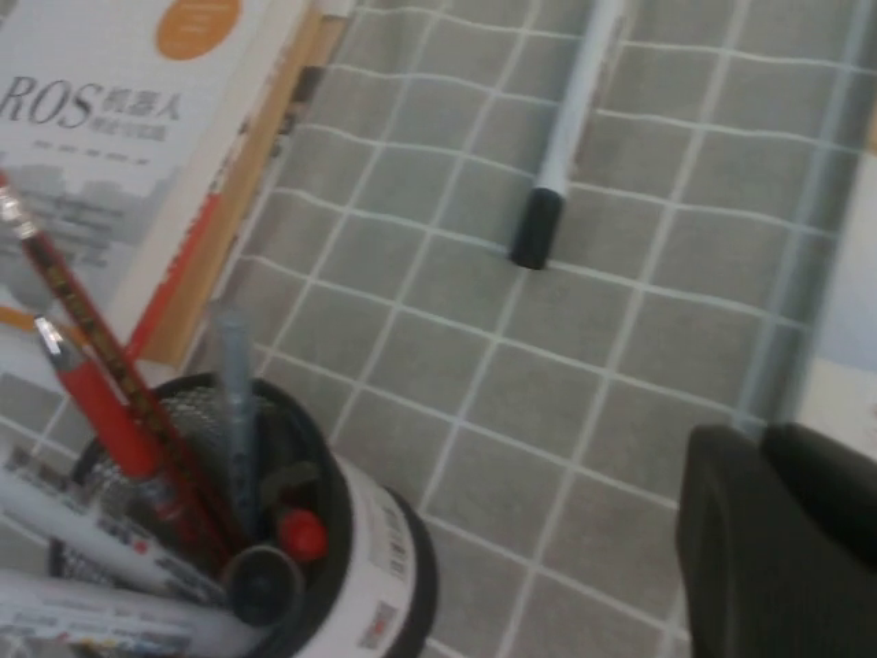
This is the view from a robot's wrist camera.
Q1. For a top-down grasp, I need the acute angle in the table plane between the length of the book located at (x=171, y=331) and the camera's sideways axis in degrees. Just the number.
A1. 72

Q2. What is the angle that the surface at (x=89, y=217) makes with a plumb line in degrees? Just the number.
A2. 89

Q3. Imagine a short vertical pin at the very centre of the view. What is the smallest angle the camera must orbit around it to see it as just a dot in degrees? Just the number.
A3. 32

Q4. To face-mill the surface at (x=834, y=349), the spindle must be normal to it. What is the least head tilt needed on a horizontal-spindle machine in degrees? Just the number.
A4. 89

